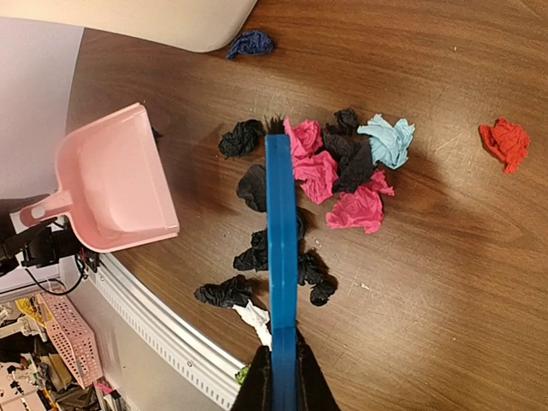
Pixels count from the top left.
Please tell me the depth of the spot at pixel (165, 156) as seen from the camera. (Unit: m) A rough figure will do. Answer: 0.37m.
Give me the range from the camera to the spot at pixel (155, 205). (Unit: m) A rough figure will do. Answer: 0.30m.
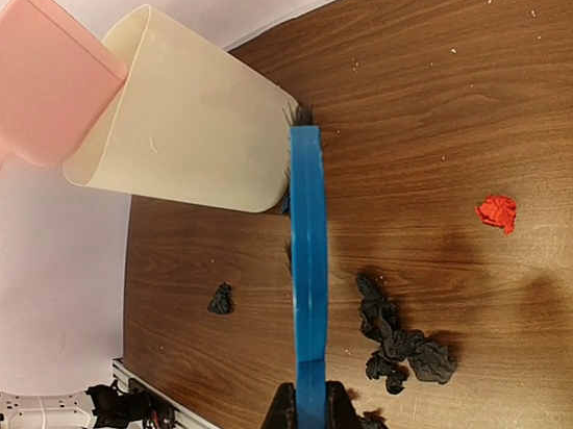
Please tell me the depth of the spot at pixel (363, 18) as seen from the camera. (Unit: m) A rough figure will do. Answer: 0.45m.
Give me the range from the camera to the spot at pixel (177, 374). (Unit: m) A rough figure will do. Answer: 0.61m.
